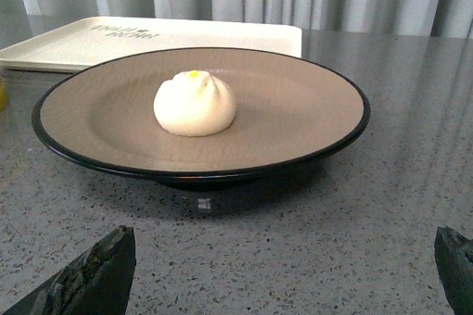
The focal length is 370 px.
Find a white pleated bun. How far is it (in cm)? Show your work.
Pixel: (196, 105)
Edges: (153, 103), (236, 103)
Apparent size = 236 - 153 = 83 px
Actual size ≈ 5.8 cm
Depth = focal length * actual size / apparent size = 370 * 5.8 / 83 = 25.9 cm
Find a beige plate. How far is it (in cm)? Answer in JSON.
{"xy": [293, 105], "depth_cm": 29.6}
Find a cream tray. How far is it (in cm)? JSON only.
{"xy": [90, 41], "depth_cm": 57.3}
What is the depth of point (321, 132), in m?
0.23
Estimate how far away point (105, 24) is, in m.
0.68
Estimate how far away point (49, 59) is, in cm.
48.0
